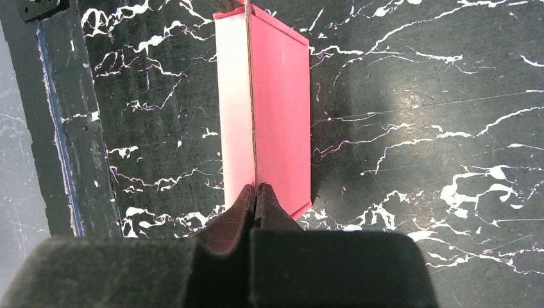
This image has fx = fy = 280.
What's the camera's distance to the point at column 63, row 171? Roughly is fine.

Looks like 0.32 metres.

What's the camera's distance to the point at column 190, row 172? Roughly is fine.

Looks like 0.26 metres.

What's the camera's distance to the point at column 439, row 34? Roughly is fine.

Looks like 0.18 metres.

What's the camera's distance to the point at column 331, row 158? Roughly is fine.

Looks like 0.21 metres.

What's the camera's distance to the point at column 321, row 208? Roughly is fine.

Looks like 0.22 metres.

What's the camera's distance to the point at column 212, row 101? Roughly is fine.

Looks like 0.24 metres.

